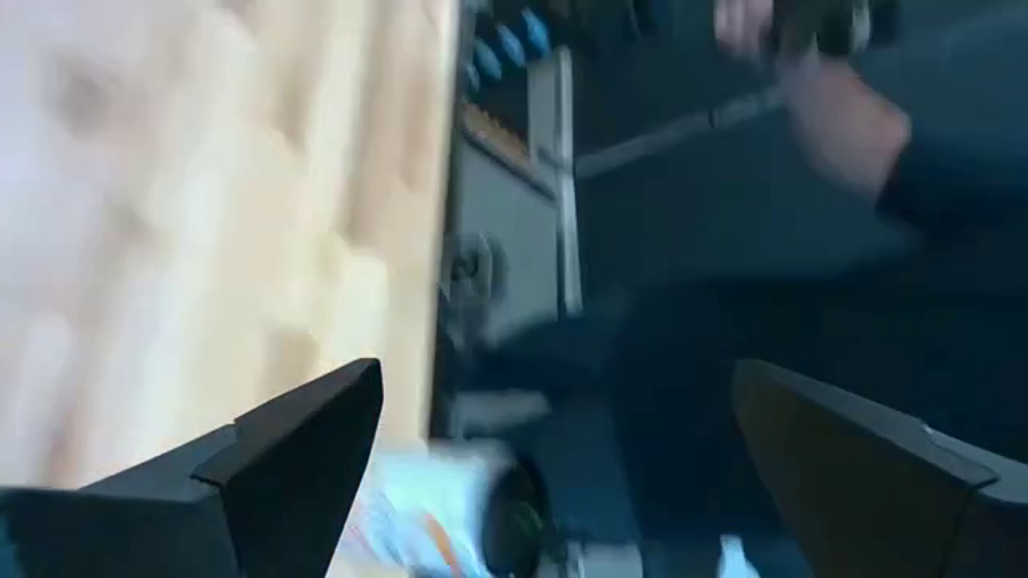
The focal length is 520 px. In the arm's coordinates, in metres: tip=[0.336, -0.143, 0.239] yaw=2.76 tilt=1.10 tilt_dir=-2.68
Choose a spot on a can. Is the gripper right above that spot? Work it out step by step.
Can: pixel (447, 512)
Where the gripper would land: (133, 451)
Gap right in the image ≈ 0.079 m
Gap up in the image ≈ -0.028 m
Image right, in the arm's axes = (cos(yaw), sin(yaw)) = (cos(2.76), sin(2.76)) = (-0.928, 0.372)
Image up, in the arm's axes = (-sin(yaw), cos(yaw)) = (-0.372, -0.928)
Move = gap right * image right + gap up * image up = 0.079 * (-0.928, 0.372) + (-0.028) * (-0.372, -0.928) = (-0.063, 0.055) m
Target = tip + move = (0.336, -0.143) + (-0.063, 0.055) = (0.273, -0.088) m
Length of the move = sqrt((-0.063)^2 + 0.055^2) = 0.084 m
Lined up (within 0.02 m)? 0.084 >= 0.02, so no
